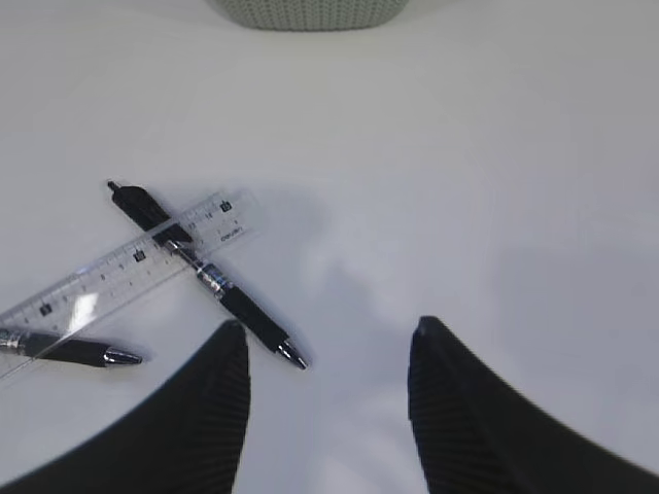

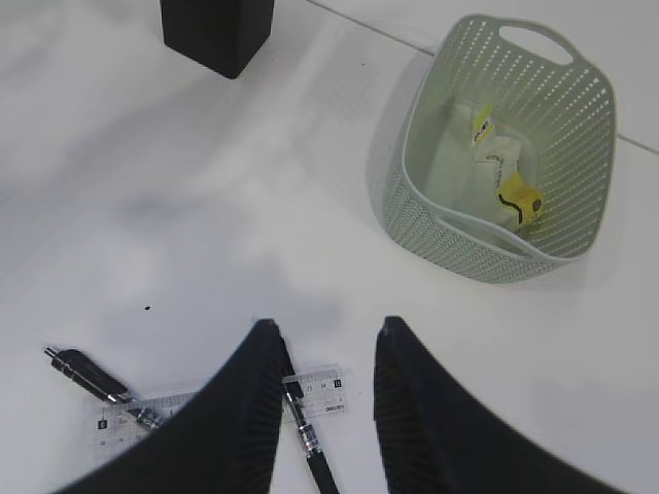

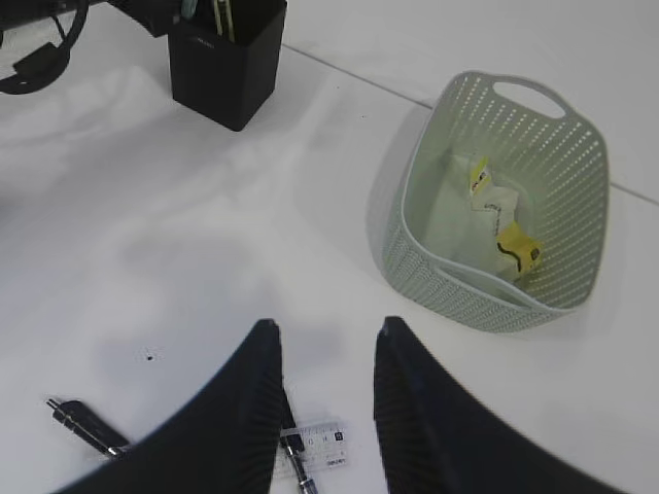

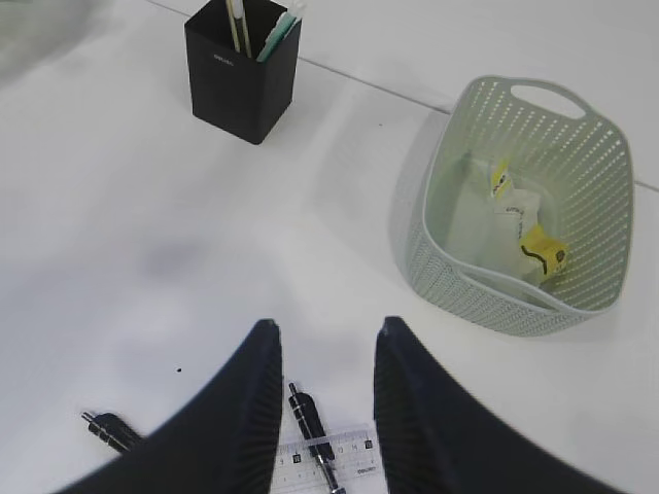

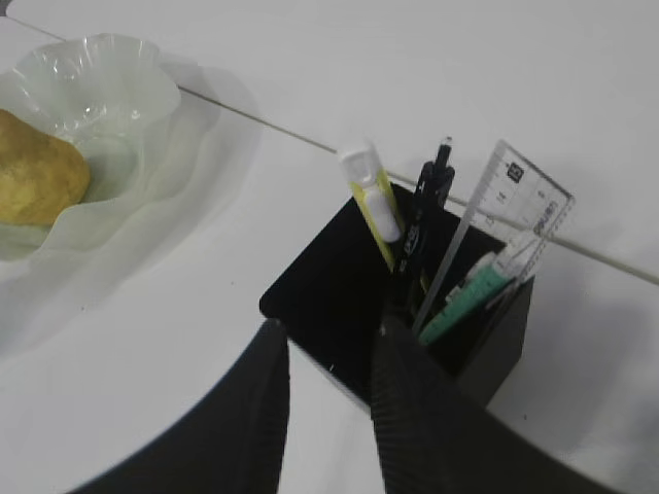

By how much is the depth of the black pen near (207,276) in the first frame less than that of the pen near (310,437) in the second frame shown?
7.6 centimeters
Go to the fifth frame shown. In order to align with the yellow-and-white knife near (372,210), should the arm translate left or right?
right
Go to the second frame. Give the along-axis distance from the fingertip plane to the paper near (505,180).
33.0 centimeters
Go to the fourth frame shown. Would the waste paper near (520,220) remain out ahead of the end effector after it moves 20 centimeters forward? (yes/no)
yes
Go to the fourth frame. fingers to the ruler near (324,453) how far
25.3 centimeters
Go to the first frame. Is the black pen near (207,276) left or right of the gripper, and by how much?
left: 5.8 centimeters
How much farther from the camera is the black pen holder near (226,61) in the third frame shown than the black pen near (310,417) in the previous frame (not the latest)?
5.8 centimeters
